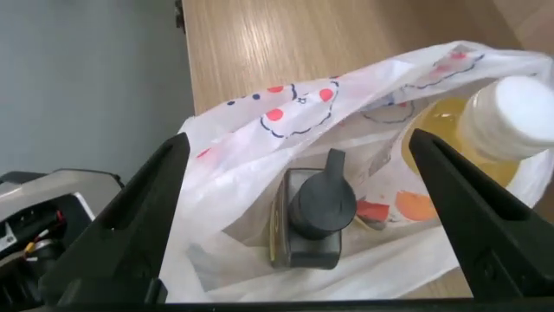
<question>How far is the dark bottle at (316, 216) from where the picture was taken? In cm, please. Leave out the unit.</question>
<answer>15.8</answer>
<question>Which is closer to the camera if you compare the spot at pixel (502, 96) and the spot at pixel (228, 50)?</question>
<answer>spot at pixel (502, 96)</answer>
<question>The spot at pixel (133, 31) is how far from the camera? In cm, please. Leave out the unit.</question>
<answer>112.7</answer>
